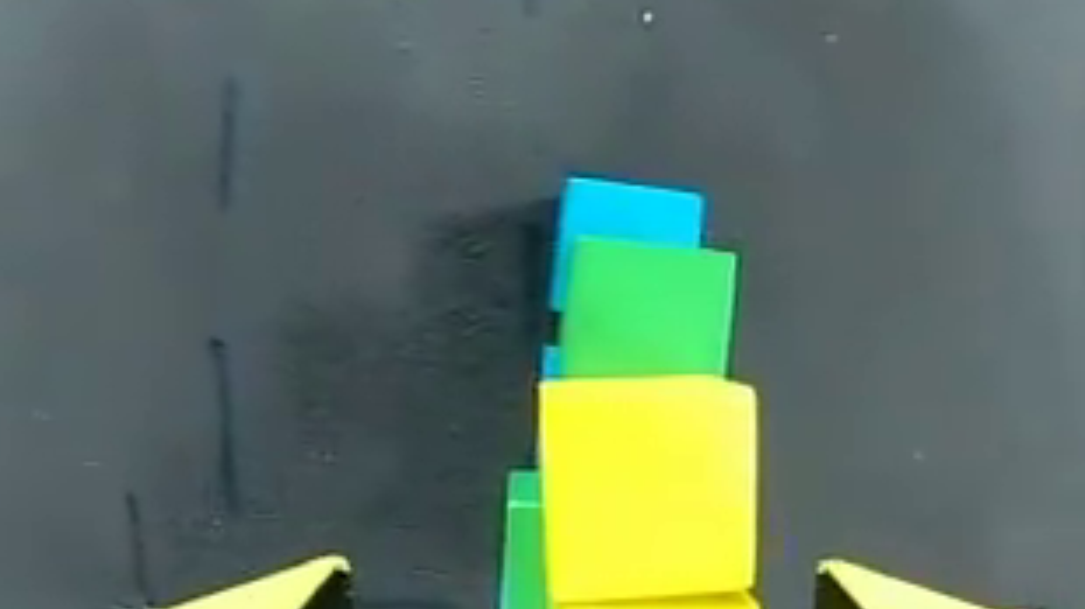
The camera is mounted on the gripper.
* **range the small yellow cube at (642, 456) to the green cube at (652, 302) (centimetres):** 3.7
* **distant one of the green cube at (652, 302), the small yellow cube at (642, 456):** green cube
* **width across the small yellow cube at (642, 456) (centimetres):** 3.0
